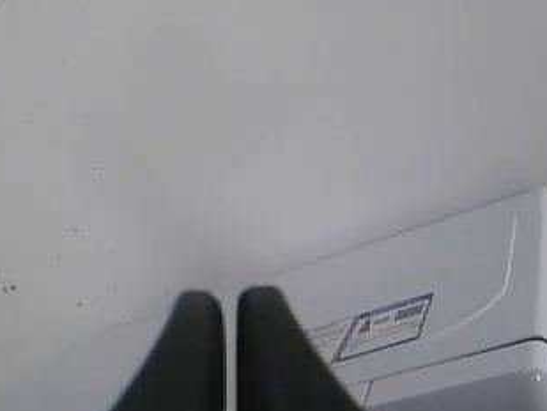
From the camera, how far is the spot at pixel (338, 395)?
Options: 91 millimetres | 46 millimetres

91 millimetres

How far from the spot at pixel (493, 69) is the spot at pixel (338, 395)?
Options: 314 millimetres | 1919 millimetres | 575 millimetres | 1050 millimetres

575 millimetres

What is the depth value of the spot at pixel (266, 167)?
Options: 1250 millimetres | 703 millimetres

703 millimetres

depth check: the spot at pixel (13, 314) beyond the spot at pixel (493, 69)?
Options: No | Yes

Yes

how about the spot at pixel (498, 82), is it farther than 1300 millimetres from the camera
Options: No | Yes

No

